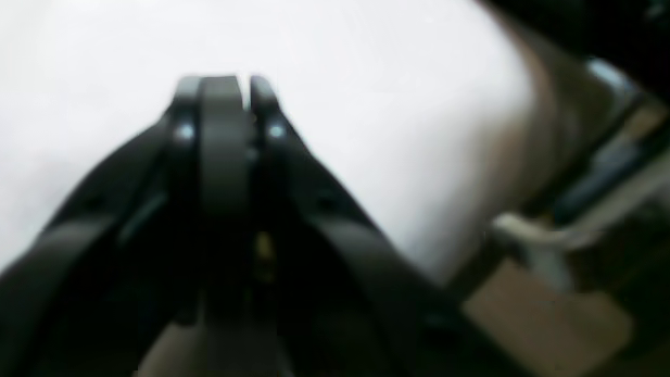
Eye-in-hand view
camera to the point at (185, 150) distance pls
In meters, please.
Roughly 0.10 m from the viewpoint.
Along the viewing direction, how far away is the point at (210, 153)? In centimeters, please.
I'd say 10 cm.
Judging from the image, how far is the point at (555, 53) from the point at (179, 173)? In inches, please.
They're about 4 in apart.
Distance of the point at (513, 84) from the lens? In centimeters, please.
Depth: 16 cm.
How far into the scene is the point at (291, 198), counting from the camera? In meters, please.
0.09 m from the camera.
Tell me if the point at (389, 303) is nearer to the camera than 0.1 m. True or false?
true
